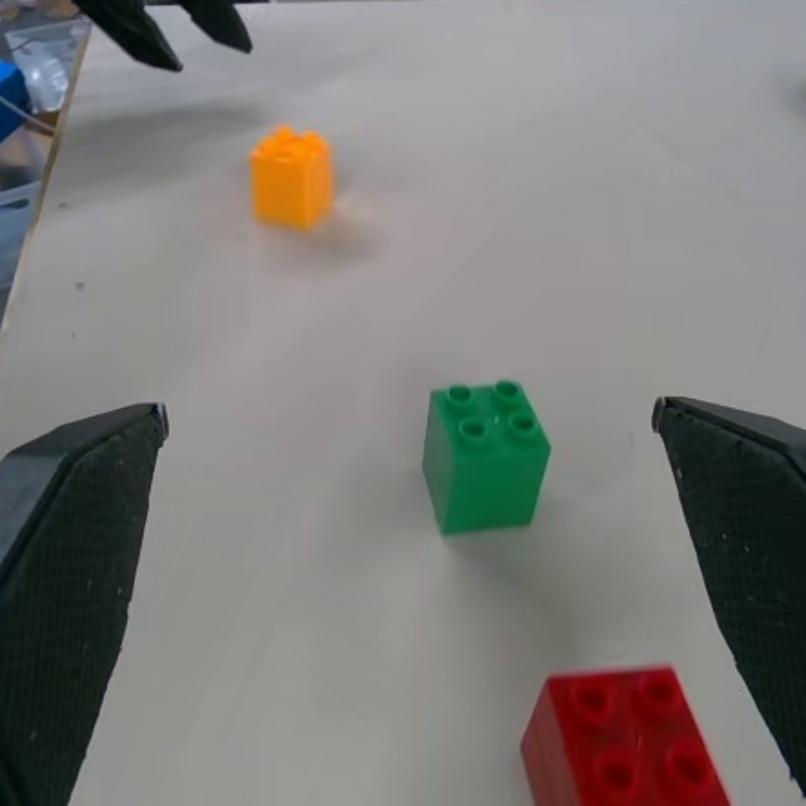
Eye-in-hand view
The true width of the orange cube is 0.039 m.
